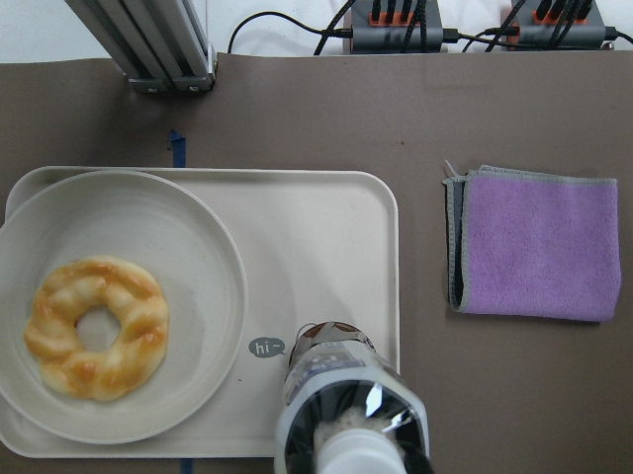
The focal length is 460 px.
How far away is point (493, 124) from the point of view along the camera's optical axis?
39.4cm

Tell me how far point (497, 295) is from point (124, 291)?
28.4cm

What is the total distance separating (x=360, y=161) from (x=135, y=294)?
0.206 m

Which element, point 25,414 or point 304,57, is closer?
point 25,414

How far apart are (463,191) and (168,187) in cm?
23.8

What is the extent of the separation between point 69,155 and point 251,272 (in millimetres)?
178

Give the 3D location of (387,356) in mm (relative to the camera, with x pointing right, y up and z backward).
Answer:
(56, -98, -369)

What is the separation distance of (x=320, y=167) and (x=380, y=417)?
0.788 ft

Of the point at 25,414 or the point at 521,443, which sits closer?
the point at 25,414

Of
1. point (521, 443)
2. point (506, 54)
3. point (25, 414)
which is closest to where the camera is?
point (25, 414)

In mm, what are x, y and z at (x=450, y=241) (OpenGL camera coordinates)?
(111, -5, -381)

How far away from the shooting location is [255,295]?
37.0cm

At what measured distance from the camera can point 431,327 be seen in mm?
375

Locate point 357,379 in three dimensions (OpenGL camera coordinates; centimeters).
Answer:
(1.7, -6.1, -19.4)

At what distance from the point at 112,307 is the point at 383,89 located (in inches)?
11.02

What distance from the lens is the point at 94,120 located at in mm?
379

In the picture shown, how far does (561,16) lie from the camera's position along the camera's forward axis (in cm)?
45.3

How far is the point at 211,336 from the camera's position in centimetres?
35.9

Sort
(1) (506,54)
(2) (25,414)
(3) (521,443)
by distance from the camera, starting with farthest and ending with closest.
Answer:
1. (1) (506,54)
2. (3) (521,443)
3. (2) (25,414)

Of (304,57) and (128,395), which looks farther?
(304,57)

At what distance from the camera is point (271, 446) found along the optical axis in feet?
1.170

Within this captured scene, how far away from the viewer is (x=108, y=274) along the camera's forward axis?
335mm

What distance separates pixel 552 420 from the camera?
1.220ft
